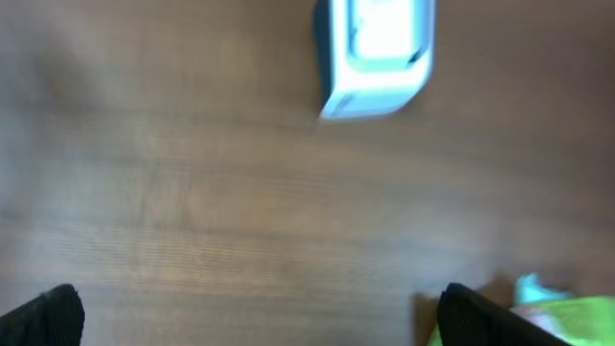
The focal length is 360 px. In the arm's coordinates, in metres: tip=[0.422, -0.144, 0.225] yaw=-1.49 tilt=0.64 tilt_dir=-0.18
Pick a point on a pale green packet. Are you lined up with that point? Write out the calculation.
Pale green packet: at (584, 315)
Where the gripper would land, going straight down: (211, 255)
Error right in the image ≈ 0.342 m
Error up in the image ≈ -0.054 m
Image right, in the arm's axes = (cos(yaw), sin(yaw)) = (cos(-1.49), sin(-1.49)) = (0.081, -0.997)
Image up, in the arm's axes = (-sin(yaw), cos(yaw)) = (0.997, 0.081)
Move = error right * image right + error up * image up = 0.342 * (0.081, -0.997) + (-0.054) * (0.997, 0.081) = (-0.026, -0.345) m
Goal = tip + move = (0.422, -0.144) + (-0.026, -0.345) = (0.396, -0.489) m
Length of the move = sqrt((-0.026)^2 + (-0.345)^2) = 0.346 m
Lined up (within 0.02 m)? 0.346 >= 0.02, so no
